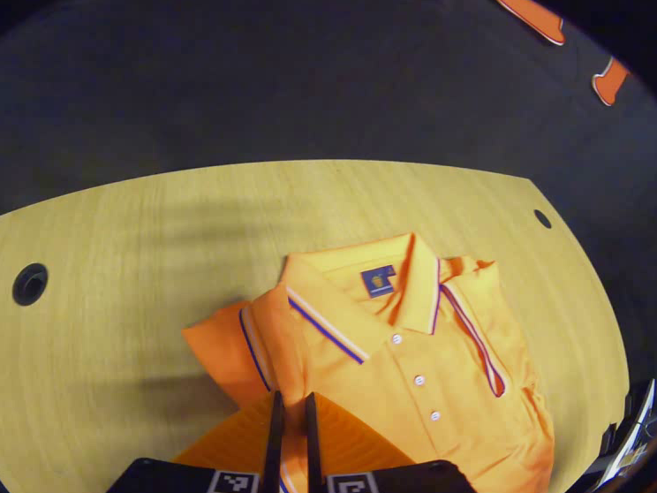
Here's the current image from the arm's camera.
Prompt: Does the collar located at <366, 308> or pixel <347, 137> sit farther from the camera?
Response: pixel <347, 137>

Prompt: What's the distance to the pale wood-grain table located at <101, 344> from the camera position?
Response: 17.6 centimetres

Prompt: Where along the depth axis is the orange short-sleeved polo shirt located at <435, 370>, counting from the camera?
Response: 23.3 centimetres

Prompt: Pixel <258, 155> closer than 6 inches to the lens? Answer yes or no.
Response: no

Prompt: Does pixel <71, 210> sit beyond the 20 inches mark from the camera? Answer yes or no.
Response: no

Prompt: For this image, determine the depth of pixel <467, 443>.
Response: 19.0 centimetres

